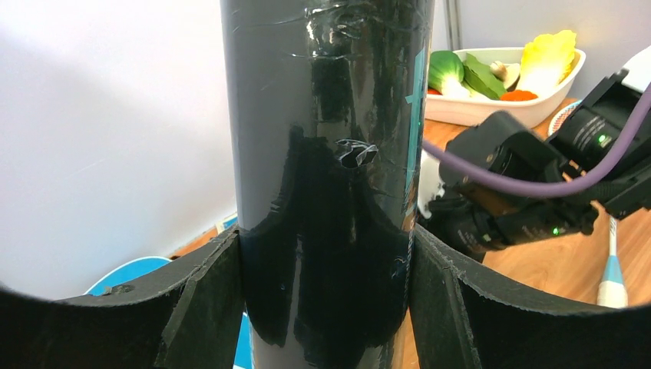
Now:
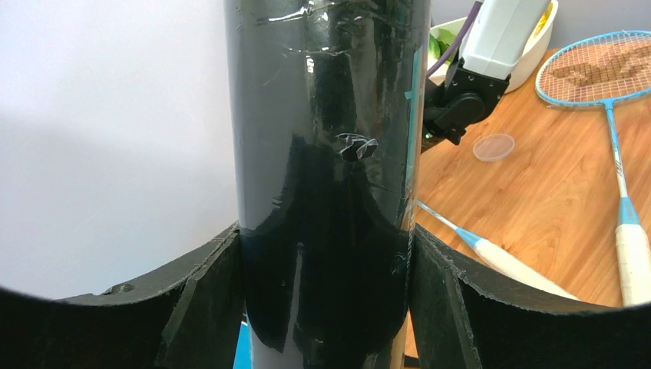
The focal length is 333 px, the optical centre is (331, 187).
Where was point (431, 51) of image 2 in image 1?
[455, 73]
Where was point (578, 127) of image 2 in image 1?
hidden
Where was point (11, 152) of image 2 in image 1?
[22, 82]
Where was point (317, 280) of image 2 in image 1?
moved
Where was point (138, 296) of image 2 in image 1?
on the gripper
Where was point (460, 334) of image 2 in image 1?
on the gripper
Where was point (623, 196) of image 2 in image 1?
[612, 254]
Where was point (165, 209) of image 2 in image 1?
[164, 171]
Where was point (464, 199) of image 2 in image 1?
hidden
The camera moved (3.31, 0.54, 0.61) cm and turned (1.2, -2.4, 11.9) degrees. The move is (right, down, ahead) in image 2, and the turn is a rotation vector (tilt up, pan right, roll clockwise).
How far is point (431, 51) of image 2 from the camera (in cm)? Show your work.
In image 1: (455, 73)
Lens distortion: small
Corrected for the turn = (455, 73) rotated by (-1.2, 2.4, -11.9) degrees = (444, 54)
Parallax in x = 444 - 431 = 13 px
Pixels from centre = 444 - 331 = 113 px
Depth = (focal length · move right - pixels from centre · move ahead) / parallax = (333 · 3.31 - 113 · 0.61) / 13 = (1102.23 - 68.93) / 13 = 1033.3 / 13 = 79.5 cm
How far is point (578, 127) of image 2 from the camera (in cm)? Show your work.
In image 1: hidden, so can't triangulate
Depth by eye ≈ 51.3 cm
